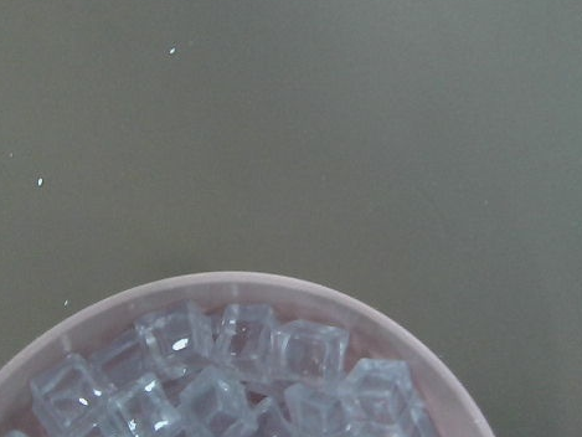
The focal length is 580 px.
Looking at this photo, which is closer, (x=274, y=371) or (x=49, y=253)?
(x=274, y=371)

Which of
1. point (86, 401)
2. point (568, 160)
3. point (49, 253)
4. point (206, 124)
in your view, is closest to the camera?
point (86, 401)

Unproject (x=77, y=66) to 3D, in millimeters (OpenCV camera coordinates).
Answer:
(-110, -79, 299)

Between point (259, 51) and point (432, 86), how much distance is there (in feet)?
0.32

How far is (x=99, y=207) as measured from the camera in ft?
0.95

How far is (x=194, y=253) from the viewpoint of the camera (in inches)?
11.41

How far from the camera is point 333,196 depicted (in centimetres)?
30.3

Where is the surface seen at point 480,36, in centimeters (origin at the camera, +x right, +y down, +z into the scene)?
(10.8, -10.3, 32.9)

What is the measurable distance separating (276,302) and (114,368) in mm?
63

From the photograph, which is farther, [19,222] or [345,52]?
[345,52]

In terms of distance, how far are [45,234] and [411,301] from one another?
0.19 m

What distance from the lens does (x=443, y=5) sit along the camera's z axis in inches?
12.98

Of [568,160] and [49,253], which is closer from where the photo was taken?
[49,253]

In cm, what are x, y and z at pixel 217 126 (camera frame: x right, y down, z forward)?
(-3.8, -4.8, 30.2)

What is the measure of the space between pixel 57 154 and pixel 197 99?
76mm

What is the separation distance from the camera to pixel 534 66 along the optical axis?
0.33m

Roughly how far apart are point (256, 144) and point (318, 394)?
0.14m

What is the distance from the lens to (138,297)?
0.645ft

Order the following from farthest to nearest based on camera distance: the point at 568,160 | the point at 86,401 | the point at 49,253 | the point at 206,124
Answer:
the point at 568,160 > the point at 206,124 > the point at 49,253 > the point at 86,401

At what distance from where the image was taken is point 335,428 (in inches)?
8.48

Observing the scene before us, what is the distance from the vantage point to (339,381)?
8.42 inches

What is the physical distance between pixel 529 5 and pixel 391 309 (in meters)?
0.20

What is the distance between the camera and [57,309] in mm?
278
